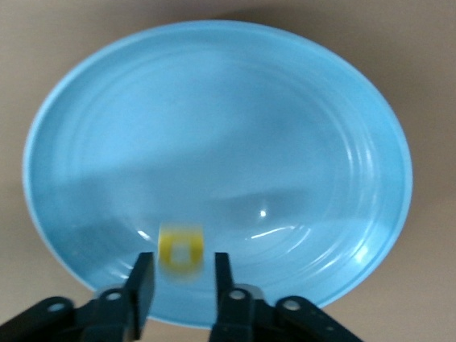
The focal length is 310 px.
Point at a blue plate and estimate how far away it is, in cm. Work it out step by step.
Position in the image: (234, 129)
Edge pixels: (29, 205), (404, 136)
Apparent size = sqrt((404 - 29)**2 + (205 - 136)**2) = 381 px
Physical size ~ 18.8 cm
Distance from the camera = focal length * physical size / apparent size = 310 * 18.8 / 381 = 15.3 cm
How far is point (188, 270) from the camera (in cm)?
17.0
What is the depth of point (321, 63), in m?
0.13
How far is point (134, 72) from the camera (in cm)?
14.2
